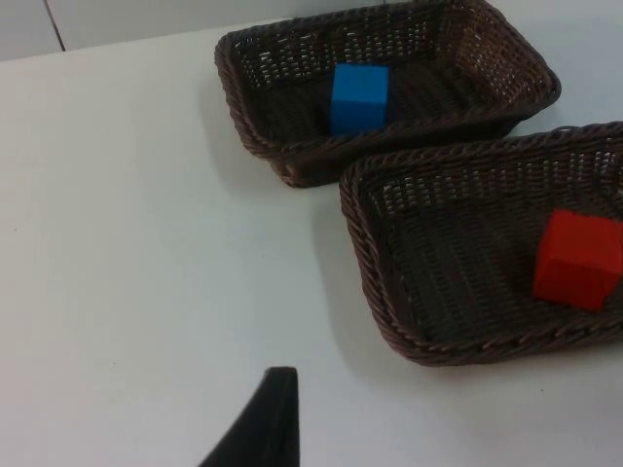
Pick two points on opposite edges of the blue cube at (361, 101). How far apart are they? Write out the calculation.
Real size ≈ 5.0 cm
Edge pixels: (330, 99), (386, 103)
Apparent size = √((386 - 330)² + (103 - 99)²) = 56 px
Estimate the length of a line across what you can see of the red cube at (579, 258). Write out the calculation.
Real size ≈ 6.7 cm
Edge pixels: (571, 305), (588, 216)
Apparent size = √((588 - 571)² + (305 - 216)²) = 91 px
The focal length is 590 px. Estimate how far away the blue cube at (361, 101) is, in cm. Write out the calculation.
Depth = focal length · real size / apparent size = 590 · 5.0 / 56 = 52.7 cm
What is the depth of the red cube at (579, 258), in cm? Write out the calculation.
Depth = focal length · real size / apparent size = 590 · 6.7 / 91 = 43.4 cm
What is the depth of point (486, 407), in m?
0.414
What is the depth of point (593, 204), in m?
0.517
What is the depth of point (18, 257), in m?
0.502
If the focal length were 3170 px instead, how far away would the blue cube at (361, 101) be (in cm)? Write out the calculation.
Depth = focal length · real size / apparent size = 3170 · 5.0 / 56 = 283.0 cm
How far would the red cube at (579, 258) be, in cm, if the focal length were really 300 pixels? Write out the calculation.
Depth = focal length · real size / apparent size = 300 · 6.7 / 91 = 22.1 cm
